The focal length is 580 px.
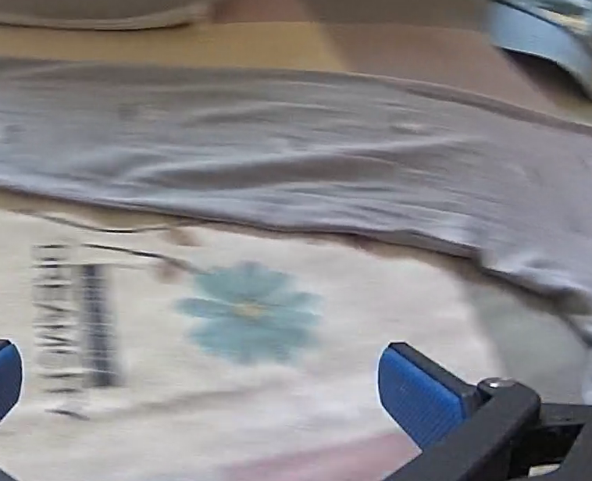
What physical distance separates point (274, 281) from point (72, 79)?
21.0cm

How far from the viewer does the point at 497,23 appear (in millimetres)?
598

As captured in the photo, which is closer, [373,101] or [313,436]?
[313,436]

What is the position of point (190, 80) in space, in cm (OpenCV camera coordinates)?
(-7.6, -11.8, 41.6)

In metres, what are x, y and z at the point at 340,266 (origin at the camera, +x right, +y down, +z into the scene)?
(0.026, 0.015, 0.345)

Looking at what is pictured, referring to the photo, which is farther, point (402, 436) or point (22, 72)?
point (22, 72)

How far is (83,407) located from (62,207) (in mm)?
125

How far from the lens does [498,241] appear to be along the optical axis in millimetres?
385

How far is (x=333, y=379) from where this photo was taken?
0.297 meters

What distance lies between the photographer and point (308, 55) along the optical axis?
472mm

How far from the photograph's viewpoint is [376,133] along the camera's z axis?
42.5 cm

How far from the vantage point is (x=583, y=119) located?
0.534 metres

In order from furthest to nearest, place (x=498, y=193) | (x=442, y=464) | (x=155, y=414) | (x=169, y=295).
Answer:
(x=498, y=193)
(x=169, y=295)
(x=155, y=414)
(x=442, y=464)

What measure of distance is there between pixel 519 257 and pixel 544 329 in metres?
0.053

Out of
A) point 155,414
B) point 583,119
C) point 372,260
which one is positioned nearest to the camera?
point 155,414

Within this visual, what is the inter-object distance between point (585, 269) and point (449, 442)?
0.358 meters

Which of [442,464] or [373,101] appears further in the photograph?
[373,101]

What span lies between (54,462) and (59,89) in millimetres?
260

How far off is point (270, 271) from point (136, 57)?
0.694 feet

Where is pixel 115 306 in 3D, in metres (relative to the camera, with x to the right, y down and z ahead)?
(-0.093, 0.035, 0.290)

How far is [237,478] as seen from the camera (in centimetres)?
25.1

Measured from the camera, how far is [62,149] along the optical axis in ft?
1.125

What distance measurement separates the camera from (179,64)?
429 mm
